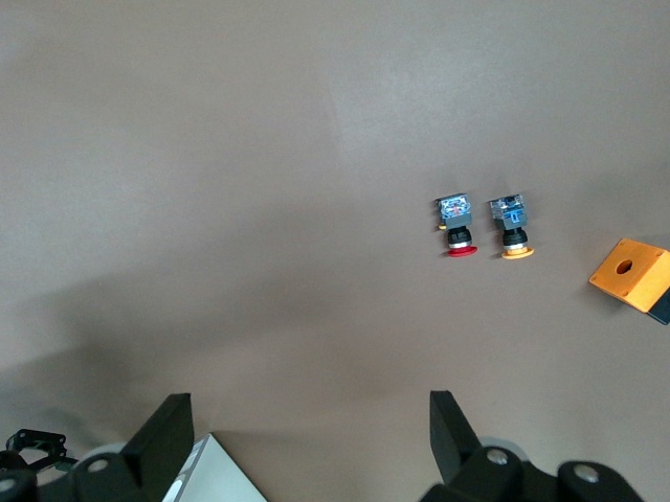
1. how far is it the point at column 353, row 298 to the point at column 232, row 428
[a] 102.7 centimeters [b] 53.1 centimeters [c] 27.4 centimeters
c
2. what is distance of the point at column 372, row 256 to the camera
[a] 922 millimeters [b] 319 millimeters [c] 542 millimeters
c
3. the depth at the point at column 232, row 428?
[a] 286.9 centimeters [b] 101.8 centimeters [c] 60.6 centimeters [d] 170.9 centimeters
c
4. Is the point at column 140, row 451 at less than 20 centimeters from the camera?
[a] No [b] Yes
b
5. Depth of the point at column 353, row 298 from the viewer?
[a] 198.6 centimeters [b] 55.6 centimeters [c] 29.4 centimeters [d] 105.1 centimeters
b
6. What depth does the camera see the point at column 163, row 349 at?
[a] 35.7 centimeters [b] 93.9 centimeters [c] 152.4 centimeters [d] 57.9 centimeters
d
